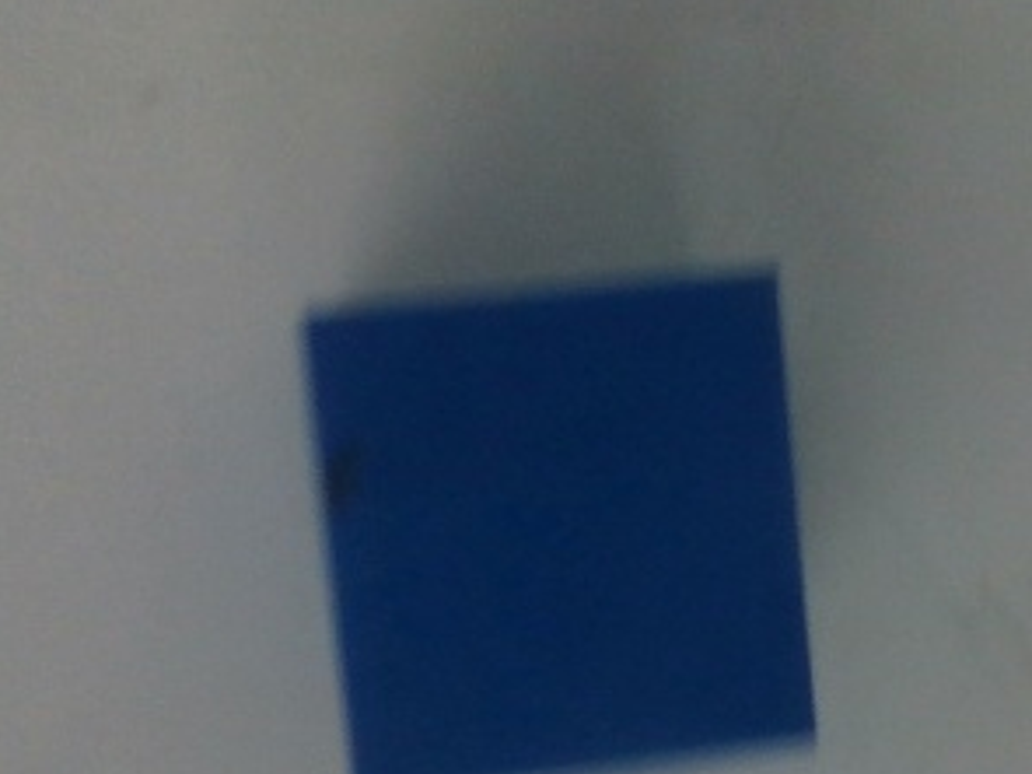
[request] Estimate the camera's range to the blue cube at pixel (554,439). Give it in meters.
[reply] 0.163 m
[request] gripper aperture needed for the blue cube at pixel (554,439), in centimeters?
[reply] 4.9 cm
